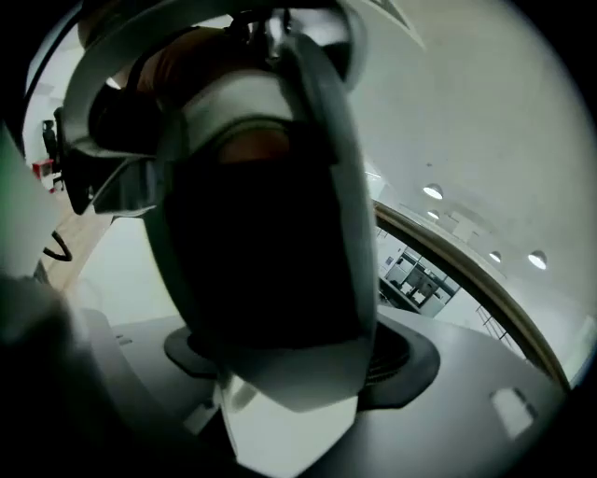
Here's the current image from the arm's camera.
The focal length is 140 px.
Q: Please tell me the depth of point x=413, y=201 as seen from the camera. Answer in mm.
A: Around 4724 millimeters.
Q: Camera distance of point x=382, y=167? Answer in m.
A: Estimated at 3.463 meters.
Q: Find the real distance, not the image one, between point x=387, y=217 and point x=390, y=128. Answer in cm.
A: That's roughly 348.2 centimeters.
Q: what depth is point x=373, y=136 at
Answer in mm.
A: Close to 2524 millimeters.
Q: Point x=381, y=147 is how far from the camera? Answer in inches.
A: The depth is 110.7 inches.
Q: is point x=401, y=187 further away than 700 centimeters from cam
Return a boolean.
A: false
